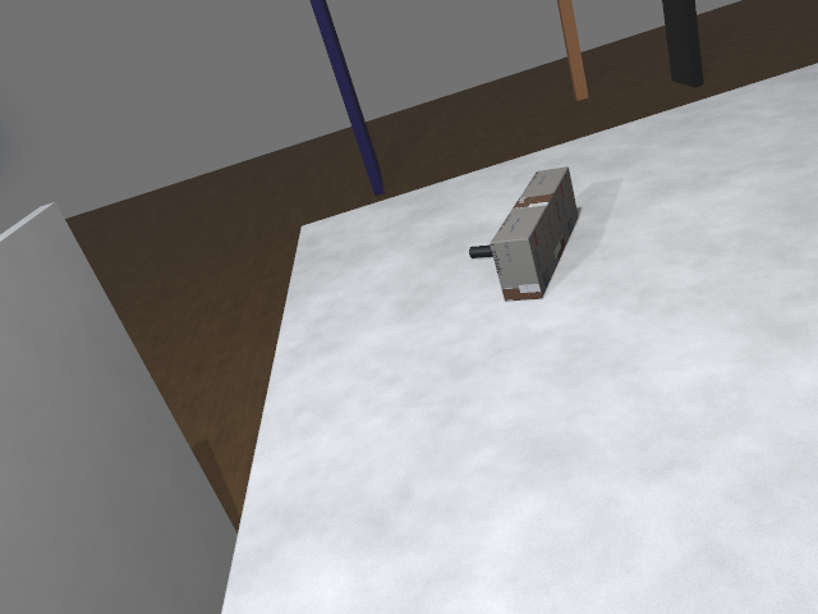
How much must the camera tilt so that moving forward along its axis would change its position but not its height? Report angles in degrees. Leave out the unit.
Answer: 25
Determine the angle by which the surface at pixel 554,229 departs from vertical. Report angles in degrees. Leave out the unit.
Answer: 0
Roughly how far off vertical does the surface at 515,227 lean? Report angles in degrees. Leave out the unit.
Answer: 90
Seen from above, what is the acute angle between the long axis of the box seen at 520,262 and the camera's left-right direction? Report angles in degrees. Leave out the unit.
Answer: 67
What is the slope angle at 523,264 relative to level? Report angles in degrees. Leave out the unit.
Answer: 90
